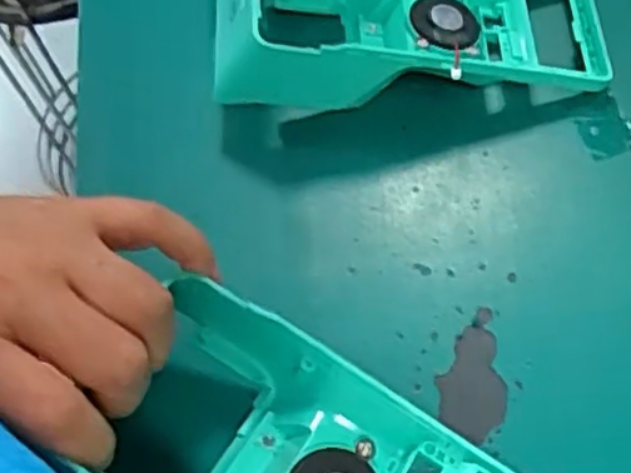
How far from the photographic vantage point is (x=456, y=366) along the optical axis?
32.7 cm

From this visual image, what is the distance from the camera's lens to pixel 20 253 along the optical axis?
27.4cm

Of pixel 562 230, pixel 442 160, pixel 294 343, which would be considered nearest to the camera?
pixel 294 343

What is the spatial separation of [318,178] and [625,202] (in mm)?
143

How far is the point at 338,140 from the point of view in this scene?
403mm

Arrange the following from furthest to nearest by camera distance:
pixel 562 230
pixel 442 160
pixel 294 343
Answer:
pixel 442 160
pixel 562 230
pixel 294 343

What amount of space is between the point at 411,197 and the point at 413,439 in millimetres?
126

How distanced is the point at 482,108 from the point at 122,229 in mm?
191

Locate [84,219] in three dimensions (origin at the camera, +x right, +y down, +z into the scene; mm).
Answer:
(-76, -5, 288)

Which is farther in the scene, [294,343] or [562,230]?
[562,230]

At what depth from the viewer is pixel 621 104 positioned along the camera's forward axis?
0.377 meters

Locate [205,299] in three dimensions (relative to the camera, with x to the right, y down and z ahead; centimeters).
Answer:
(-3.9, 2.4, 30.9)

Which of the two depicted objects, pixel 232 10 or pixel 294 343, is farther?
pixel 232 10

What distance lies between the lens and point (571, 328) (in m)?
0.326

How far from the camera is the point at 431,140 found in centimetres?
39.3

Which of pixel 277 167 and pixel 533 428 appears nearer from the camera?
pixel 533 428

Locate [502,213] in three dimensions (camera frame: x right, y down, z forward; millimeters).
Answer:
(86, -11, 358)

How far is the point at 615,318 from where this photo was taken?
1.061 ft

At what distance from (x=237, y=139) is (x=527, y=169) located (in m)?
0.140

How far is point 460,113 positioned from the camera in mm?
396

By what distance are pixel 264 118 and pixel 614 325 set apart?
0.195m

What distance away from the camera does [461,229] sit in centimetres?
35.7

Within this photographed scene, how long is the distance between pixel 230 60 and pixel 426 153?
99 mm
